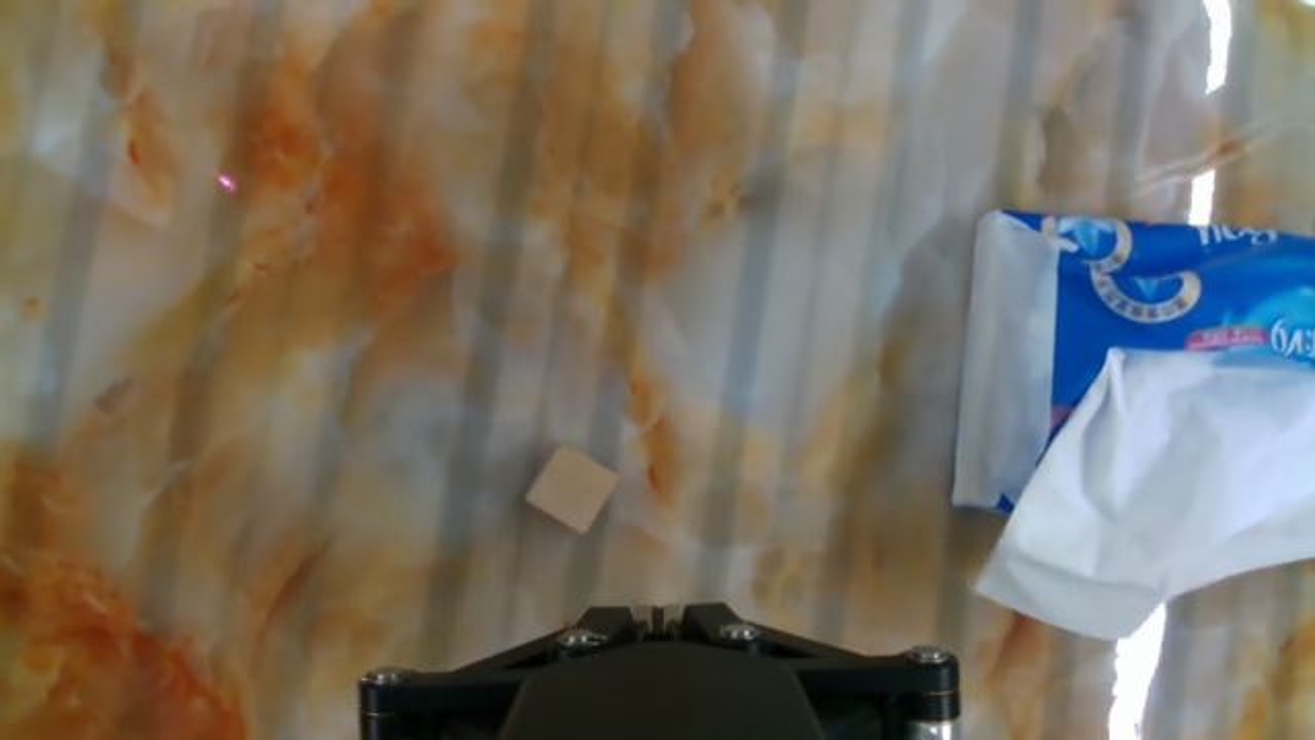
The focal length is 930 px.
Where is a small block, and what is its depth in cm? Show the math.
Position in the image: (572, 486)
Endpoints: (543, 471), (601, 506)
Size in the image = √((601 - 543)² + (506 - 471)²) = 68 px
Actual size ≈ 2.0 cm
Depth = focal length · actual size / size in the image = 930 · 2.0 / 68 = 27.4 cm
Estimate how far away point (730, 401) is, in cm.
29.6
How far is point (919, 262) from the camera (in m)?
0.306
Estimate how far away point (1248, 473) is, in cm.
25.8
